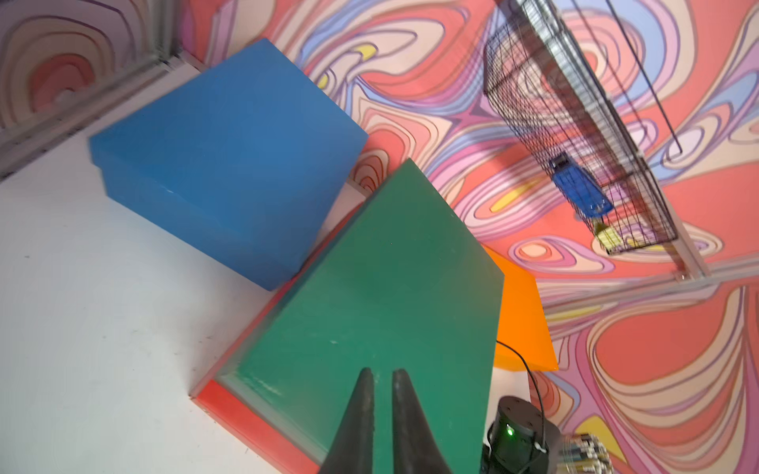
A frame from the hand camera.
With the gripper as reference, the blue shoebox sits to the left.
